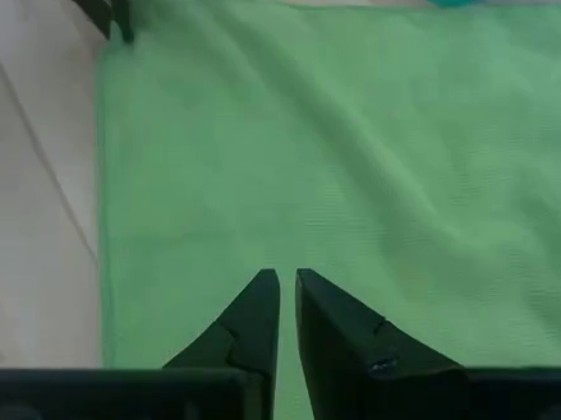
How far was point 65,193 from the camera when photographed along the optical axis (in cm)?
18.5

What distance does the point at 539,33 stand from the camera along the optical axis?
294 millimetres

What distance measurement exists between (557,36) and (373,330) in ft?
1.032

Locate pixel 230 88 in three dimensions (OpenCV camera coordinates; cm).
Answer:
(-2.9, -6.8, 23.0)

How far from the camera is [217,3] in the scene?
0.251 m

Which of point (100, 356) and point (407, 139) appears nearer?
point (100, 356)

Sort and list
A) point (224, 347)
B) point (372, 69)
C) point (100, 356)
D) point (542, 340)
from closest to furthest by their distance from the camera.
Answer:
point (224, 347) → point (100, 356) → point (542, 340) → point (372, 69)

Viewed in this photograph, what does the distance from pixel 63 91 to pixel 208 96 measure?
0.076 m

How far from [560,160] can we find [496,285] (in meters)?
0.094

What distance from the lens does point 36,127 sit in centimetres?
19.5

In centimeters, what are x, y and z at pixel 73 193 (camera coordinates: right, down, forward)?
(-9.8, -0.8, 18.6)

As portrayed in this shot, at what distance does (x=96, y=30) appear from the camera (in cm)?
22.5

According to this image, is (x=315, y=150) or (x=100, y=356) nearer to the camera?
(x=100, y=356)

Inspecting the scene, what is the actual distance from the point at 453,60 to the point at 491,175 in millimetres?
80

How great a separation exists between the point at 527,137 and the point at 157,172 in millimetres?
212

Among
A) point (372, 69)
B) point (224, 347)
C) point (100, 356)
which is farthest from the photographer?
point (372, 69)

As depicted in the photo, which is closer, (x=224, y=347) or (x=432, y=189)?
(x=224, y=347)

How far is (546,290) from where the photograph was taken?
0.708ft

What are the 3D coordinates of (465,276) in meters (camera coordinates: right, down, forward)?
(0.091, 0.033, 0.212)

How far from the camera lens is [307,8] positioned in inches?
10.36

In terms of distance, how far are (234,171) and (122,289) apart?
3.10 inches

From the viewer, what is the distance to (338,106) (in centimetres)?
23.4

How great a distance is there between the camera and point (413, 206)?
0.217m
